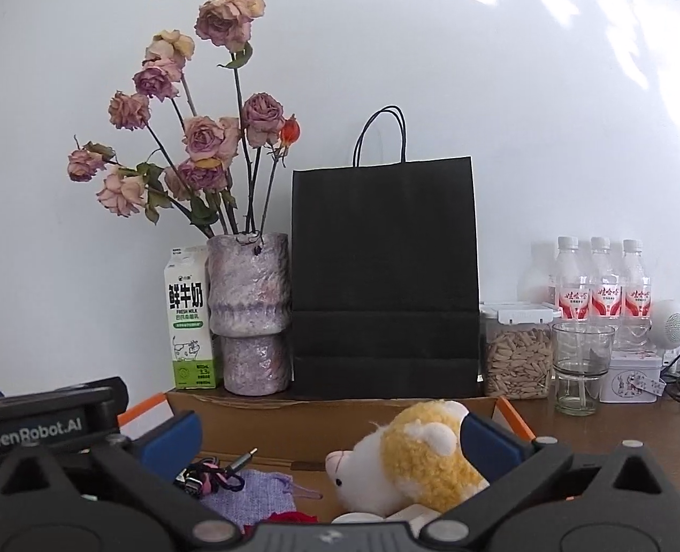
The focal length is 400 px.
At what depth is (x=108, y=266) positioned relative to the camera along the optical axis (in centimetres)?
75.2

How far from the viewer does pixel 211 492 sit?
0.24 metres

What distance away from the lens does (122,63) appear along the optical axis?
72.3 centimetres

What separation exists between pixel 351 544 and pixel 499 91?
68.4 centimetres

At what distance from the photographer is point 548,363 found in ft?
1.57

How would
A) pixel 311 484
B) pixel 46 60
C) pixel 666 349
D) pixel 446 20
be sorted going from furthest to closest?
pixel 46 60 → pixel 446 20 → pixel 666 349 → pixel 311 484

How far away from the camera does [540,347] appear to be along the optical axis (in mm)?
479

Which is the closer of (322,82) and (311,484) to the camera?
(311,484)

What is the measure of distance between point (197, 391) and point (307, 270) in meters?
0.27

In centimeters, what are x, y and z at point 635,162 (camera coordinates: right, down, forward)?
(50.5, -21.2, 52.6)

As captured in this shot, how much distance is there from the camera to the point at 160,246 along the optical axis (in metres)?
0.72

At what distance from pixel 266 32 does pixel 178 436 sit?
756 millimetres

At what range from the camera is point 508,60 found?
0.57 metres

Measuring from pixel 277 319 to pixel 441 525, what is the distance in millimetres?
529

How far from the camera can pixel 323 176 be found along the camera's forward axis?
553mm

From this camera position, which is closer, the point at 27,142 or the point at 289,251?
the point at 289,251

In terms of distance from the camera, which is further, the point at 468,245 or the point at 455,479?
the point at 468,245

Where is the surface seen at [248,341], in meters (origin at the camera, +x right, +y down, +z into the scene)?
(-0.135, 0.095, 0.572)

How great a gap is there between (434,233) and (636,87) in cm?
51.5

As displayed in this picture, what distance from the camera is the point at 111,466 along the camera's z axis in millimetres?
65

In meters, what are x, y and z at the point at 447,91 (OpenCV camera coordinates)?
(0.176, -0.308, 0.592)

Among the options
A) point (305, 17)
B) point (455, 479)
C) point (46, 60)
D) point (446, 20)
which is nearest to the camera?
point (455, 479)

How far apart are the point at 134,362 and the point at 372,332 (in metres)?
0.54
